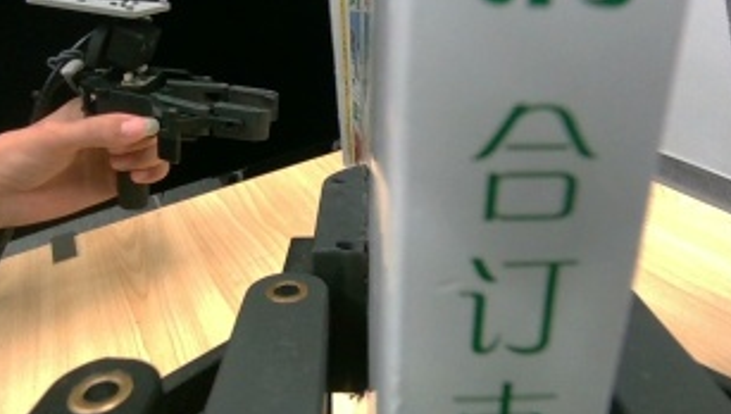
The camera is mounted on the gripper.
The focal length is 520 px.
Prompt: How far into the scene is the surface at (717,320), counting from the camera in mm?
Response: Maybe 358 mm.

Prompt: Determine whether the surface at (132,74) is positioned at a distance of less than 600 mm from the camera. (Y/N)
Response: Y.

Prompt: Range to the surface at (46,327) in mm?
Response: 406 mm from the camera.

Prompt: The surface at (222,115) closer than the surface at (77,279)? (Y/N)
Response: Y.

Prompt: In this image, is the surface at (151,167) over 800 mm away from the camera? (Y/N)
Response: N.

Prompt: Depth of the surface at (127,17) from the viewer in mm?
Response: Around 358 mm.

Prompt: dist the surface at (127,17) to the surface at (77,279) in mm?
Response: Estimated: 234 mm.

